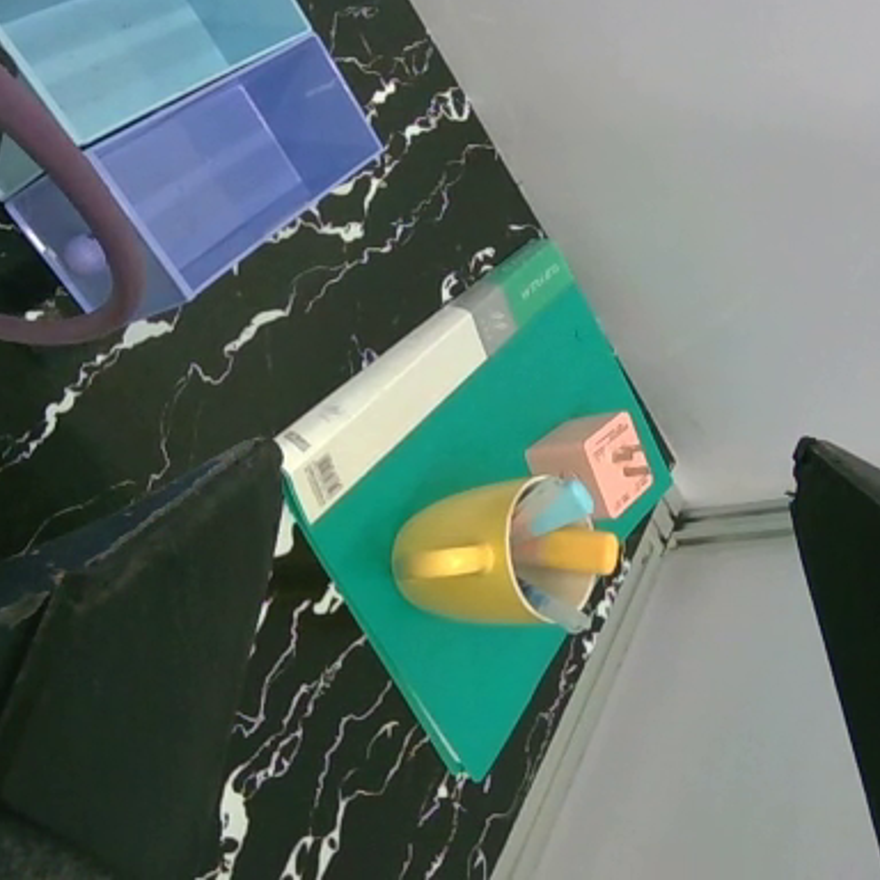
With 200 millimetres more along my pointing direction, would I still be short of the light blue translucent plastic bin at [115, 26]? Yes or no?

Yes.

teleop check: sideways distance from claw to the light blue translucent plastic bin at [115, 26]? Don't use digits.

Left two hundred twenty-one millimetres.

